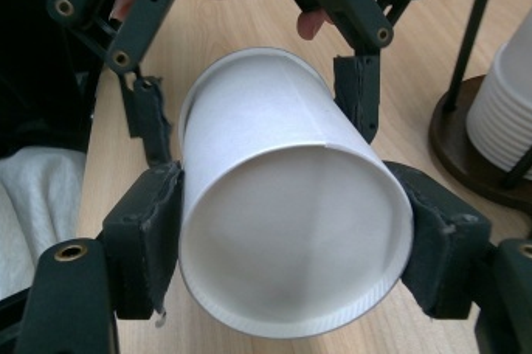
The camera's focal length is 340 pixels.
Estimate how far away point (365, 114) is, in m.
0.14
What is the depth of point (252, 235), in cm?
7.7
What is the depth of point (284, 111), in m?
0.08
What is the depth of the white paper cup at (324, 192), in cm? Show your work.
Actual size ~ 4.8 cm
Endpoints: (186, 194), (404, 191)
Size in the image = sqrt((404 - 186)**2 + (194 - 191)**2) = 218 px
Distance from the camera = focal length * actual size / size in the image = 340 * 4.8 / 218 = 7.5 cm
